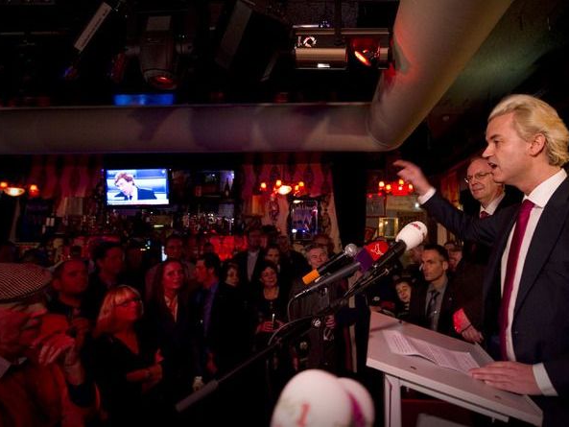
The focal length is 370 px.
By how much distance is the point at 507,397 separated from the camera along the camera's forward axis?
3.07ft

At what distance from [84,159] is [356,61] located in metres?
5.38

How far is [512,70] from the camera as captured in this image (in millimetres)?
4122

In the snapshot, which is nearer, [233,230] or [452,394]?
[452,394]

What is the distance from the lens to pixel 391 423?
3.26ft

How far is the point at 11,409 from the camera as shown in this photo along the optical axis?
1.39 meters

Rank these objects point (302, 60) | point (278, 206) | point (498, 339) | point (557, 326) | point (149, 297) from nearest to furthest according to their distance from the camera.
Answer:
point (557, 326) < point (498, 339) < point (302, 60) < point (149, 297) < point (278, 206)

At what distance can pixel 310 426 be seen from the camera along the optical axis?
0.59 m

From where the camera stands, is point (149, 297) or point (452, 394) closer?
point (452, 394)

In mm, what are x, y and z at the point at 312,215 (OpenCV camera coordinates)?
(657, 46, 8574)

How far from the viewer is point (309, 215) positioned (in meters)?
8.58

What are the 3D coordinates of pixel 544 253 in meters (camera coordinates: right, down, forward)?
(0.90, 0.14, 1.23)

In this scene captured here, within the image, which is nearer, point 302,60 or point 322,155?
point 302,60

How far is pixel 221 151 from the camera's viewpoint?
520 cm

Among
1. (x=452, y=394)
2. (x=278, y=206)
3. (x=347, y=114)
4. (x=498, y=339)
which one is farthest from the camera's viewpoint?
(x=278, y=206)

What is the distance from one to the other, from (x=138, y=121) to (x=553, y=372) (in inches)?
200

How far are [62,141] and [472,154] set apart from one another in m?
6.32

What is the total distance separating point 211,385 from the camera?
1107 millimetres

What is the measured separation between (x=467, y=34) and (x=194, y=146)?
3815 mm

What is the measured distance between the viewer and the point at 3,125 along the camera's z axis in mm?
5045

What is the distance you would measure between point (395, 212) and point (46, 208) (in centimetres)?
882

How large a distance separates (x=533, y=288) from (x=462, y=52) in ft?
5.39

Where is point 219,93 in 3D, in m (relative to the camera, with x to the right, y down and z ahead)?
(-0.94, -1.72, 5.30)
